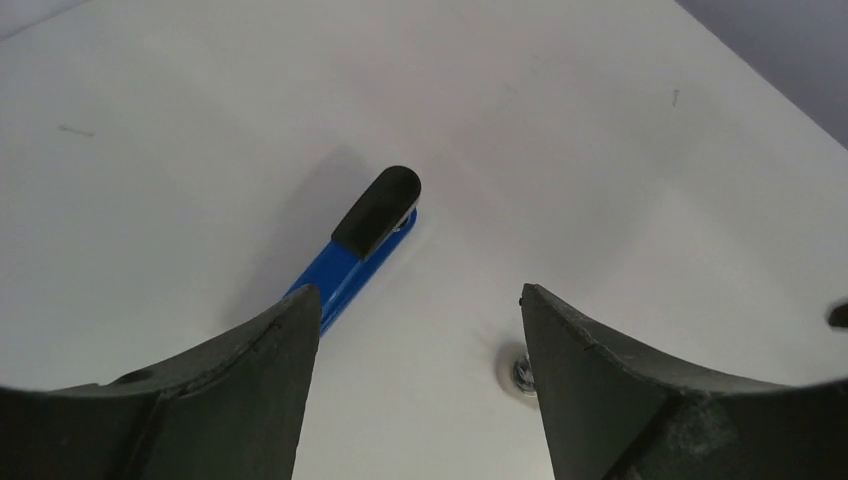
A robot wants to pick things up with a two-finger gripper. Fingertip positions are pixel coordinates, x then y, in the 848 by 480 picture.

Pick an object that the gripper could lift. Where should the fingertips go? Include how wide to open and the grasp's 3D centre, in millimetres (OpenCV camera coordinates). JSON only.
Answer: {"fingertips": [[332, 214], [391, 263]], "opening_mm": 49, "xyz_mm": [-42, -3, 275]}

